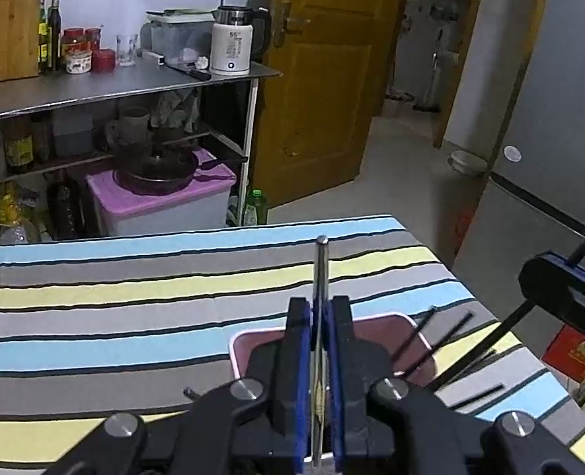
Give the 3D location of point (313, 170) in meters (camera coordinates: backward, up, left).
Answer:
(-2.061, 0.340, -0.107)

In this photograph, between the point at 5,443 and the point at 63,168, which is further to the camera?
the point at 63,168

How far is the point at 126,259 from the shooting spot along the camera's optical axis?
543mm

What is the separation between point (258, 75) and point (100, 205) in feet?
2.37

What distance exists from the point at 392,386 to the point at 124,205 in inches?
53.71

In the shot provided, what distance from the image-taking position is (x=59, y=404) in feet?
1.09

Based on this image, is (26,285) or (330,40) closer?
(26,285)

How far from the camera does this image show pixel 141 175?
1.36 metres

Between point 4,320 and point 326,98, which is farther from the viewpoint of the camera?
point 326,98

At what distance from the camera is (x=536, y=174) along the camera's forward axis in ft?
3.53

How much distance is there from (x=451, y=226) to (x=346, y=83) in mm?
958

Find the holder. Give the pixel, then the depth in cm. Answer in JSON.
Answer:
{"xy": [418, 348], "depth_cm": 30.3}

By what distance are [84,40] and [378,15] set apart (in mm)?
1360

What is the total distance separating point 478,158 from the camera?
9.157 feet

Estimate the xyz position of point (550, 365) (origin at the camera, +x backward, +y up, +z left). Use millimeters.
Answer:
(-1306, -524, -996)

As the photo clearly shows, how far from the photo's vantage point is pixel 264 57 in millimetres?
1497

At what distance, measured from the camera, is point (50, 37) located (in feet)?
3.68

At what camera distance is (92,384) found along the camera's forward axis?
0.36 m

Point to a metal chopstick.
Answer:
(320,279)
